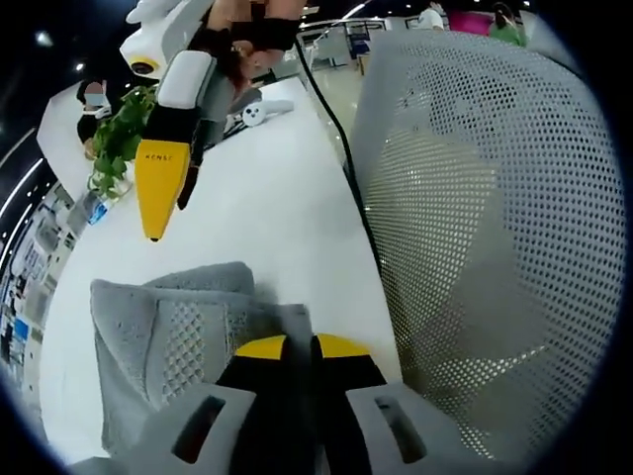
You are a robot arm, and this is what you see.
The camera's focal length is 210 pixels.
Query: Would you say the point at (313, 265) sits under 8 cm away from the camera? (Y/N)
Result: N
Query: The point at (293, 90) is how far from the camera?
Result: 71.7 cm
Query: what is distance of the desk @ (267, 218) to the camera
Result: 21.4 cm
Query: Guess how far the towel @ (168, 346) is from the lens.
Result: 8.4 cm
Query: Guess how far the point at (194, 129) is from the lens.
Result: 8.2 cm
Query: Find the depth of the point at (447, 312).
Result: 9.9 cm
